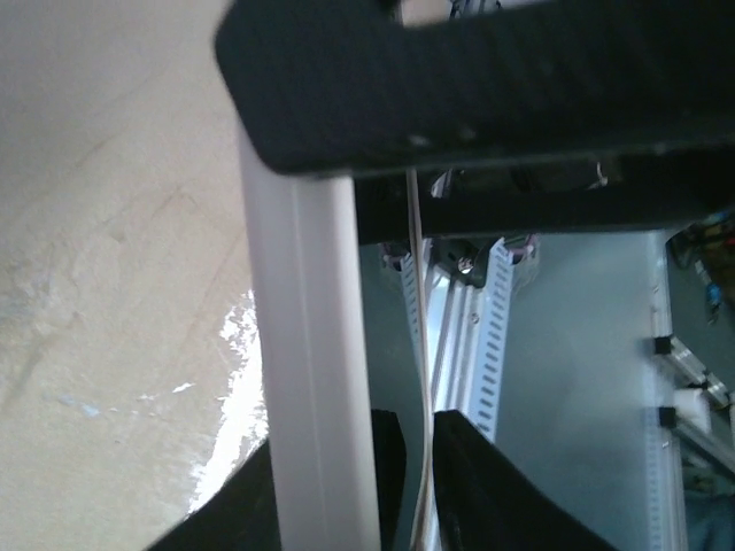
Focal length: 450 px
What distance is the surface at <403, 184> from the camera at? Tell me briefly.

Around 11.7 centimetres.

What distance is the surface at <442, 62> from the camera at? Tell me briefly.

The depth is 3.4 centimetres.

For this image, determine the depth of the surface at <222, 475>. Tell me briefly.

24.7 centimetres from the camera.

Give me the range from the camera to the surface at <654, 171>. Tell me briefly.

Close to 10.8 centimetres.

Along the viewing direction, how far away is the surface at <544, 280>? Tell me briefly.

Maybe 52.7 centimetres.

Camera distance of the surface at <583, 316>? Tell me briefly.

Approximately 57.3 centimetres.

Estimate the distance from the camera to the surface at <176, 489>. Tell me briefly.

That's 23.1 centimetres.

